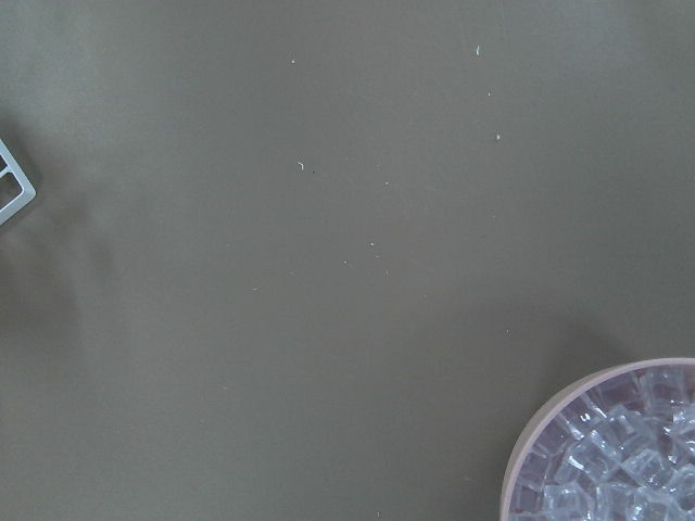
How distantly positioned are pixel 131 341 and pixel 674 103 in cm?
45.9

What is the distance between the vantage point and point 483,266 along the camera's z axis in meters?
0.38

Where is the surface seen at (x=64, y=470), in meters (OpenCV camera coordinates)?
(-0.226, 0.165, 0.401)

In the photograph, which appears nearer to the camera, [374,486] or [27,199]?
[374,486]

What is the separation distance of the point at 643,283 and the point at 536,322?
83 mm

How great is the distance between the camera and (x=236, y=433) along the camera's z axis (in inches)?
15.38

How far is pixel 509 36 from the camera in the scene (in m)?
0.40

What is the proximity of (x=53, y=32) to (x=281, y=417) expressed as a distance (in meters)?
0.38

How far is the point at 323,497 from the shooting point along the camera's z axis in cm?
38.1

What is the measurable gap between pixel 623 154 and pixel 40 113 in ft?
1.55

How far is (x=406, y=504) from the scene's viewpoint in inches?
14.76

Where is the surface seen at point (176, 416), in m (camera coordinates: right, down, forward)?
(-0.135, 0.120, 0.396)

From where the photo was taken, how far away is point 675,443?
30.4cm

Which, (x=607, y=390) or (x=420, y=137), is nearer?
(x=607, y=390)

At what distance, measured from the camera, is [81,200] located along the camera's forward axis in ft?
1.37

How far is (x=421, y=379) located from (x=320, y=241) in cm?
13.1

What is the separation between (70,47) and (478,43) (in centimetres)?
34.2

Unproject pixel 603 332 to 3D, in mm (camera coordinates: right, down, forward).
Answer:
(188, 51, 372)

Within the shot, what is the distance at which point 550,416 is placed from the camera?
28.2 cm

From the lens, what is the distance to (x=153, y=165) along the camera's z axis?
414 mm

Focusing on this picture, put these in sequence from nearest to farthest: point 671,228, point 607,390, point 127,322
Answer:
1. point 607,390
2. point 671,228
3. point 127,322

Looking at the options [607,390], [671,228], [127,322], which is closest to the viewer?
[607,390]

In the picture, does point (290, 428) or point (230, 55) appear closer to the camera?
point (290, 428)
